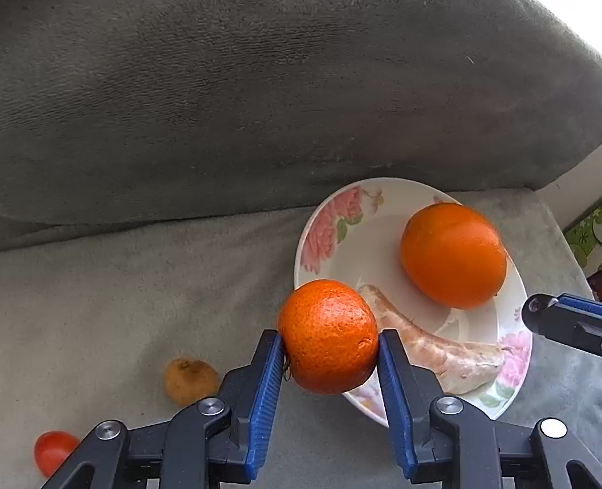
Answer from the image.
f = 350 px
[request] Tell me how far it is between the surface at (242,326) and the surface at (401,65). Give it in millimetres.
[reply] 169
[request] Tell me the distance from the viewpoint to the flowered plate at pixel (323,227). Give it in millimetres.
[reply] 214
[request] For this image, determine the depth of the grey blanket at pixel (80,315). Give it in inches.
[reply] 6.8
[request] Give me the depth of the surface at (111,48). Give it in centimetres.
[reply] 9.6
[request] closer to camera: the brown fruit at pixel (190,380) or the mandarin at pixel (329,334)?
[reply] mandarin
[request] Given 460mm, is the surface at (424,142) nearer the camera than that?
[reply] Yes
